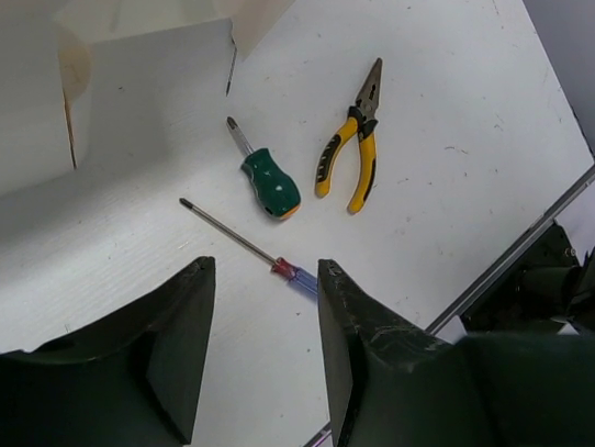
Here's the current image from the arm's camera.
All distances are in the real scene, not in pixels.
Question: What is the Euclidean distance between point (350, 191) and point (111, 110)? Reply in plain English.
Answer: The distance is about 22.7 cm.

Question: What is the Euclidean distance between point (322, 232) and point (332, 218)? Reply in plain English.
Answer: The distance is about 1.8 cm.

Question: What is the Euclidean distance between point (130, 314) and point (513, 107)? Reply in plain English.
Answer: The distance is about 57.0 cm.

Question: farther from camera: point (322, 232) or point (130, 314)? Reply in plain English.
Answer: I think point (322, 232).

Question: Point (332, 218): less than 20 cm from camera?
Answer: no

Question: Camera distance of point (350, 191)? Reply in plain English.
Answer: Point (350, 191) sits about 42.6 cm away.

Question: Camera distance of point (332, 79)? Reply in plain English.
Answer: Point (332, 79) sits about 42.5 cm away.

